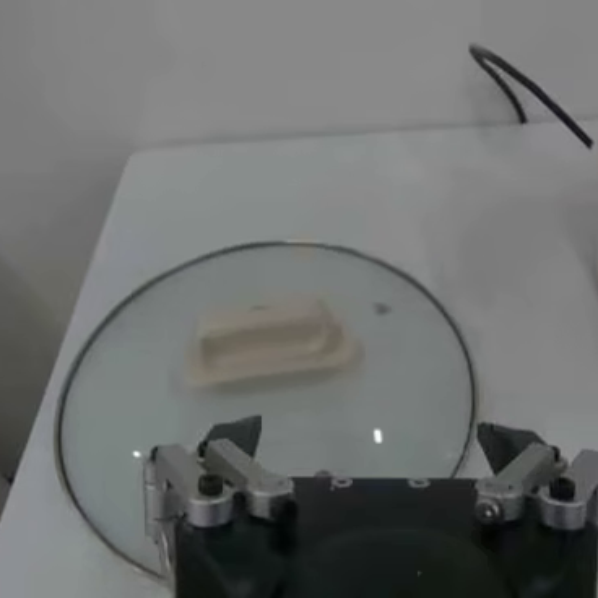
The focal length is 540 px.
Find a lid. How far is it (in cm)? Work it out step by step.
Location: (291, 333)
Endpoints: (57, 453), (454, 324)
Size in pixels = √((454 − 57)² + (453 − 324)²) = 417 px
Real size ≈ 27.7 cm
Distance = focal length × real size / size in pixels = 540 × 27.7 / 417 = 35.9 cm
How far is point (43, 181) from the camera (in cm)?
60.1
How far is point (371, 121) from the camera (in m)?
0.603
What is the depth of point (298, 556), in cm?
12.8
